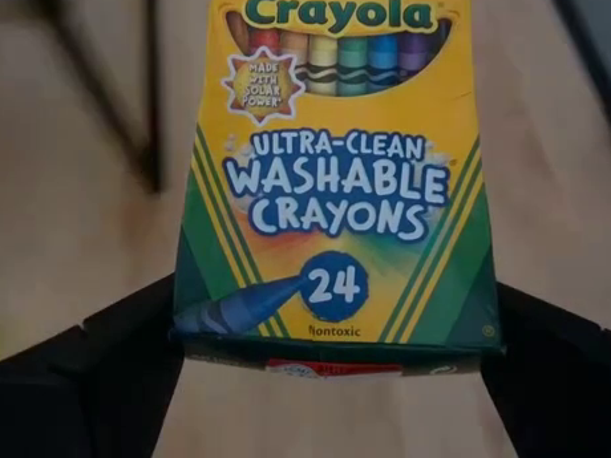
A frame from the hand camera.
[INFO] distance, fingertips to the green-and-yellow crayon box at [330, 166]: 3.4 cm.
